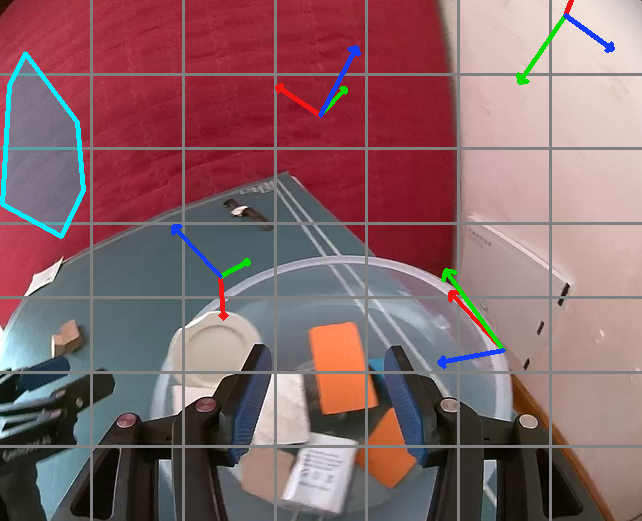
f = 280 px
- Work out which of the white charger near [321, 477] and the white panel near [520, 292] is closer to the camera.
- The white charger
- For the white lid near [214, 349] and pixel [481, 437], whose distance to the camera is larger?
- The white lid near [214, 349]
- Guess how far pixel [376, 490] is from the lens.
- 11.3 centimetres
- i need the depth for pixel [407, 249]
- 82.6 centimetres
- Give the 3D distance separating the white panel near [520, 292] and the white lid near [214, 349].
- 76.5 centimetres
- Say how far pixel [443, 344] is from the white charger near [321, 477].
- 12.7 centimetres
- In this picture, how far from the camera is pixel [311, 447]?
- 12.3 centimetres
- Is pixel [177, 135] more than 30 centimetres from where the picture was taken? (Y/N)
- Y
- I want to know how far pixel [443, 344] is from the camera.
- 18.5 centimetres
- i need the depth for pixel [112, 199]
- 52.3 centimetres
